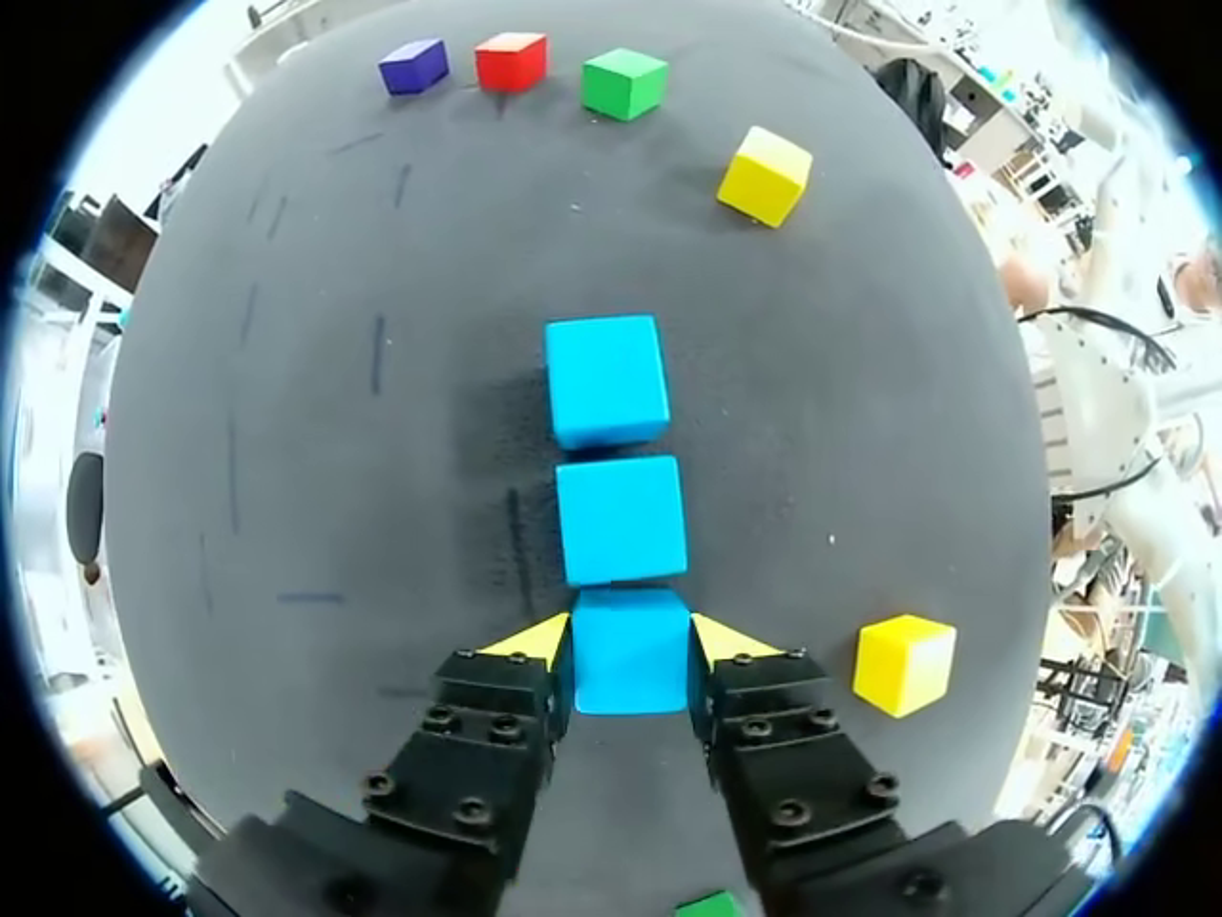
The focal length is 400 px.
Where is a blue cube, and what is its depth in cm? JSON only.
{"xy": [604, 362], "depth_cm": 10.0}
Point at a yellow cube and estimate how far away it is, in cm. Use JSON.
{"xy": [770, 167], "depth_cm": 11.7}
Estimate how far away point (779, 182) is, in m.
0.122
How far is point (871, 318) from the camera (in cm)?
14.9
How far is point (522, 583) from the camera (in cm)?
12.1
